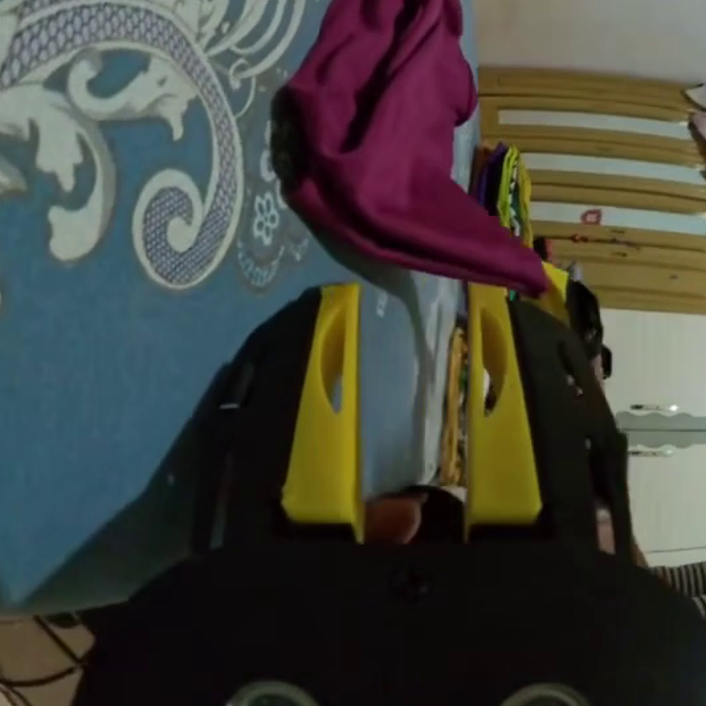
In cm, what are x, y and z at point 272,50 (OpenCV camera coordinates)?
(-5.0, -15.9, 15.7)

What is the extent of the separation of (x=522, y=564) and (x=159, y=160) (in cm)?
15.7

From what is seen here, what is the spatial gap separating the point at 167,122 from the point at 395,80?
0.173 meters

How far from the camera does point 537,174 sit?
236.9 centimetres

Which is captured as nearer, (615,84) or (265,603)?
(265,603)

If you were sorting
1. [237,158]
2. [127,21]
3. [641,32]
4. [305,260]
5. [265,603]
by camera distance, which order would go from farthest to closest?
[641,32] > [305,260] > [237,158] > [127,21] > [265,603]

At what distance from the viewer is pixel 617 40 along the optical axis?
1.846 meters

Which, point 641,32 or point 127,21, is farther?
point 641,32

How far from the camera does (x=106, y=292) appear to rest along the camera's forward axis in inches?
4.27

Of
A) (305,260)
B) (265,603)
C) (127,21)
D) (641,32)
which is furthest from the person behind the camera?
(641,32)

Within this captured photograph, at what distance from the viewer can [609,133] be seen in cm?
220.0

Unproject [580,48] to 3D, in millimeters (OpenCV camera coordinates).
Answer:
(1924, -2631, 2105)

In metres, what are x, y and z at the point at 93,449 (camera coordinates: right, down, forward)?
(-0.090, 0.035, 0.111)

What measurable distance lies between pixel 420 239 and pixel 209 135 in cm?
13.6

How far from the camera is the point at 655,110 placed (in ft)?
6.658

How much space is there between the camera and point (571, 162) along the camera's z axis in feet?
7.556

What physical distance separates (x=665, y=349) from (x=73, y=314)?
101.59 inches

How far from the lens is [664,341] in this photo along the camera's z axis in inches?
69.56

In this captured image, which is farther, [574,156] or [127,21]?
[574,156]

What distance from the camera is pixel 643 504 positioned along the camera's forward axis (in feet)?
5.369

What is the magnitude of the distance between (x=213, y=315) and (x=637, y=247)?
2.823m

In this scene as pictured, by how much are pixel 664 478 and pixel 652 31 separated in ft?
11.292

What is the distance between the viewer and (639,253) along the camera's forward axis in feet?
6.543
